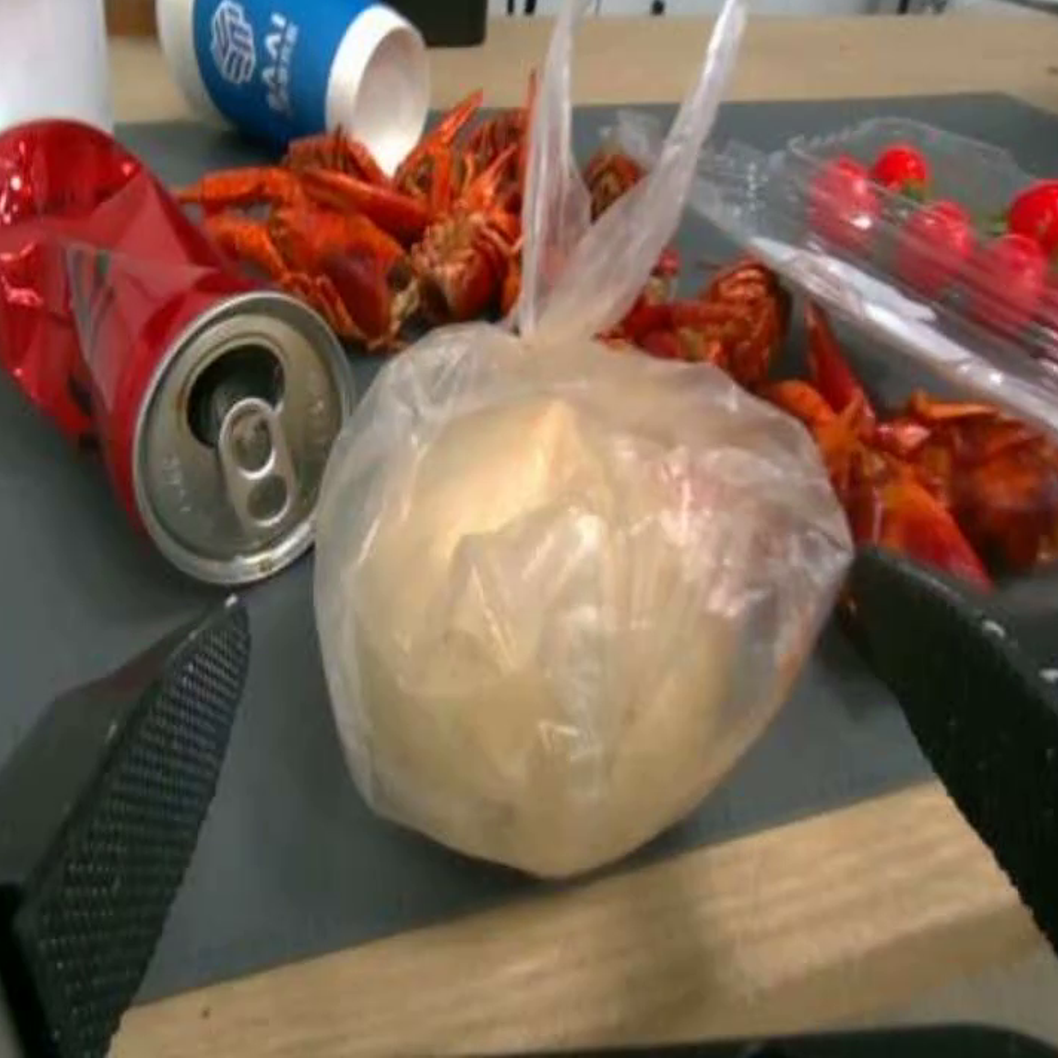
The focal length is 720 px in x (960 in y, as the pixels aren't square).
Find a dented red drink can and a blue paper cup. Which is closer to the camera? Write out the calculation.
Dented red drink can: pixel (208, 384), depth ≈ 15.2 cm
Blue paper cup: pixel (283, 64), depth ≈ 32.4 cm
Comparison: 15.2 < 32.4
Closer: dented red drink can
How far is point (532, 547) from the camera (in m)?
0.098
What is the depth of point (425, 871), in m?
0.126
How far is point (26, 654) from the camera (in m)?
0.155
